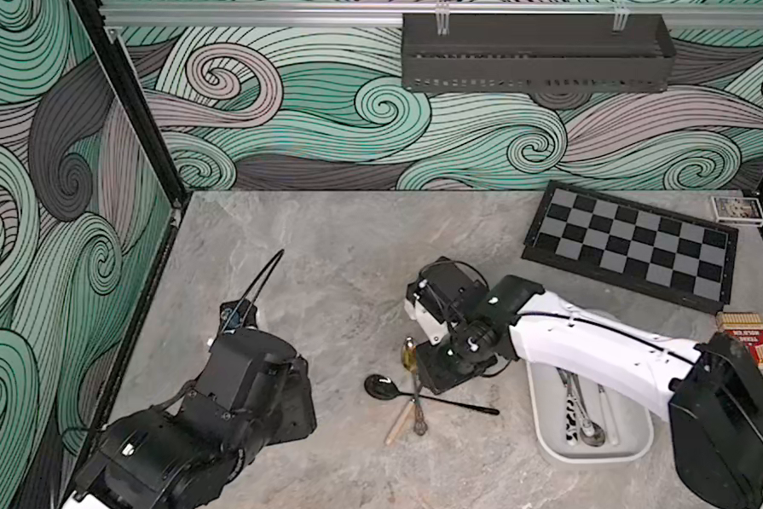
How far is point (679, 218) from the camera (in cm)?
115.1
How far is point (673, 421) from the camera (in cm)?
50.2
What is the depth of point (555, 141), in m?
1.200
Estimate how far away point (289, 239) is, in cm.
116.7
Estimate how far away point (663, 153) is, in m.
1.217
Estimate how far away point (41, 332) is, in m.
0.865
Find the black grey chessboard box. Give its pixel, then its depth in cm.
(596, 234), 112.4 cm
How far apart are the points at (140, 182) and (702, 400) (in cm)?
104.7
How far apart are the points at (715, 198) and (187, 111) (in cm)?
102.3
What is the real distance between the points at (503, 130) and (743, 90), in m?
0.432
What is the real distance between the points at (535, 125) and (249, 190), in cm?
59.2
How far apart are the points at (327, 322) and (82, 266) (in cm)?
38.8
